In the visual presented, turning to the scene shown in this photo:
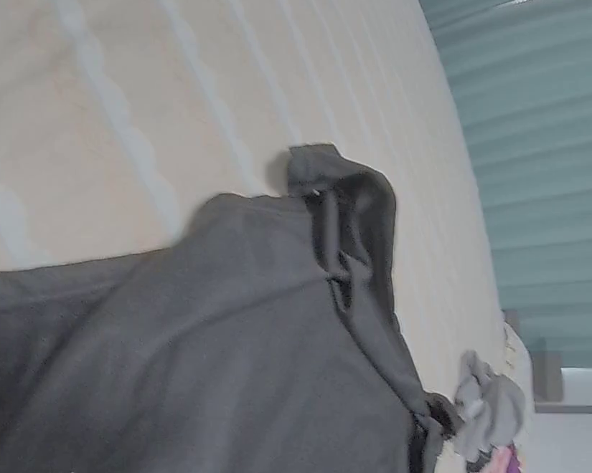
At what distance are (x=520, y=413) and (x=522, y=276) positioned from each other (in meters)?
1.233

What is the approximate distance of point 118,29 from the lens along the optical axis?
0.182m

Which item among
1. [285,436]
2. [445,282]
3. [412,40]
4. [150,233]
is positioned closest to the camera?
[150,233]

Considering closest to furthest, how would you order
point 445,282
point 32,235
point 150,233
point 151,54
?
point 32,235
point 150,233
point 151,54
point 445,282

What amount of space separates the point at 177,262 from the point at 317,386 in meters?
0.160

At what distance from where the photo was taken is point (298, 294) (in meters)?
0.263

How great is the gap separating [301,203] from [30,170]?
0.177m

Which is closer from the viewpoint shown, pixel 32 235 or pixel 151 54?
pixel 32 235

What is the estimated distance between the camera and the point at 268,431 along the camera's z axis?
21.0 cm

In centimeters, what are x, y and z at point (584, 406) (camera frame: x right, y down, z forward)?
(133.2, 69.6, 134.2)

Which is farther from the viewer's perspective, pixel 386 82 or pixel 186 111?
pixel 386 82

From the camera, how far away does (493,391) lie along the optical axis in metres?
0.625

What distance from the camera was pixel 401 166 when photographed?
0.525m

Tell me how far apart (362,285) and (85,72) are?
0.250 metres

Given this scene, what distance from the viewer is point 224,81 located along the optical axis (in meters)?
0.246

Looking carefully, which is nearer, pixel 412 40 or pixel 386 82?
pixel 386 82

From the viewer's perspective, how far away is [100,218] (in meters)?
0.156

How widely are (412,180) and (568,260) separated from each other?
1.437m

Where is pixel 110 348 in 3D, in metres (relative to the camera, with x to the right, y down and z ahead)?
(-0.072, 0.042, 0.128)

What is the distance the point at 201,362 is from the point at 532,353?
82.69 inches

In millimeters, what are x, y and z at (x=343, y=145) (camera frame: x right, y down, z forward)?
(48, -91, 376)

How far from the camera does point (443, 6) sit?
1.368m

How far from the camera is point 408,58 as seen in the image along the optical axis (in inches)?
29.18
